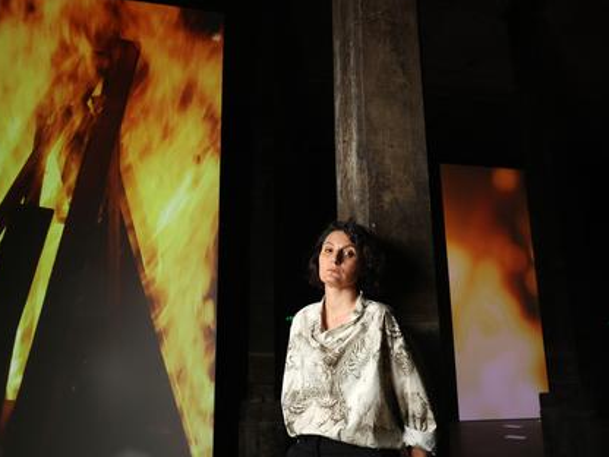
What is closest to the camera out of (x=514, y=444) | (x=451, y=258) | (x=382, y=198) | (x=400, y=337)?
(x=400, y=337)

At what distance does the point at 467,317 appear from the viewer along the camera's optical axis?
10498mm

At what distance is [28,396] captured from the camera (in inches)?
207

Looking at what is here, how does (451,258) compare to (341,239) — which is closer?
(341,239)

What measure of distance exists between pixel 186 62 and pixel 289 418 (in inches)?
216

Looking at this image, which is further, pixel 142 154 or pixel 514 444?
pixel 514 444

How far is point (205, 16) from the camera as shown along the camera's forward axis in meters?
6.73

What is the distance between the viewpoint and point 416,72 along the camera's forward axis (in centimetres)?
285

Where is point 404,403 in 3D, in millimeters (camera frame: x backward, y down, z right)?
(-1897, 622, 356)

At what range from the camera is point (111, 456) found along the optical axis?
17.6 ft

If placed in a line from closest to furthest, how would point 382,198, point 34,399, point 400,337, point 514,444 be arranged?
1. point 400,337
2. point 382,198
3. point 34,399
4. point 514,444

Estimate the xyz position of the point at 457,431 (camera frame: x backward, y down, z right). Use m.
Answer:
(-9.58, 3.63, 2.74)

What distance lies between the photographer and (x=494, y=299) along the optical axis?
10734 millimetres

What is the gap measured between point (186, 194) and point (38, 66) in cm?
223

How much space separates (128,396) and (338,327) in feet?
13.9

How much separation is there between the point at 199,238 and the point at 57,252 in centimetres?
151

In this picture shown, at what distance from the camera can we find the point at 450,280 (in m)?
10.7

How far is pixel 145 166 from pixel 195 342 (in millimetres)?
2098

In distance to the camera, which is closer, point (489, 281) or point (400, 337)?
point (400, 337)

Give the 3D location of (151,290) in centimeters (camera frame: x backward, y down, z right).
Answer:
(-577, 68, -168)

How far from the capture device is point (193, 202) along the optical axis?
6122mm

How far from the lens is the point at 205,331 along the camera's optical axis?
230 inches

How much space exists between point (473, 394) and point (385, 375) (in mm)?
9552
